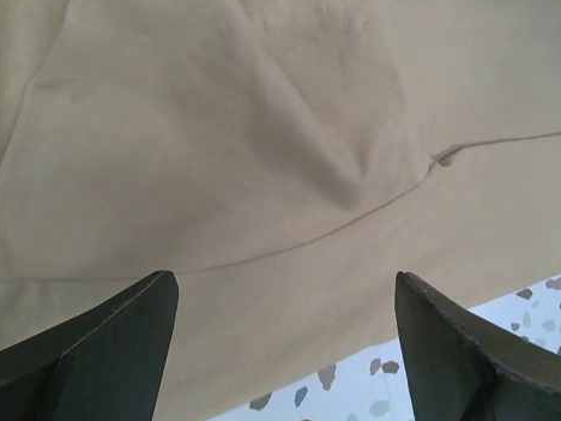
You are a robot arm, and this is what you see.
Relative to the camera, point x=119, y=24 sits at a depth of 18.1 cm.
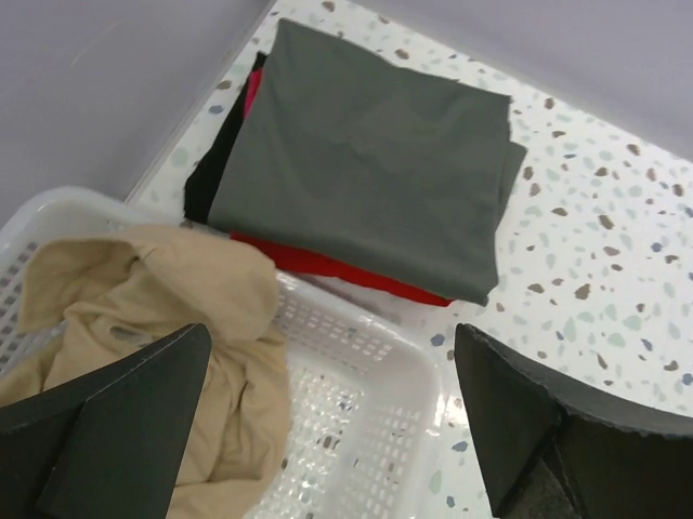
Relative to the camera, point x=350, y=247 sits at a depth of 32.9 cm.
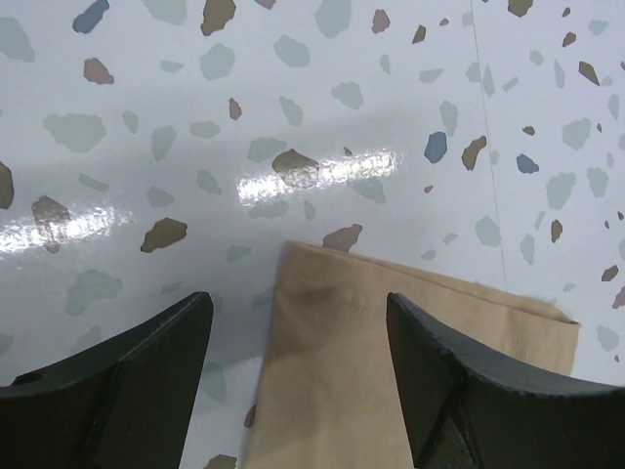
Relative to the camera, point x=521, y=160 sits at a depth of 20.1 cm.
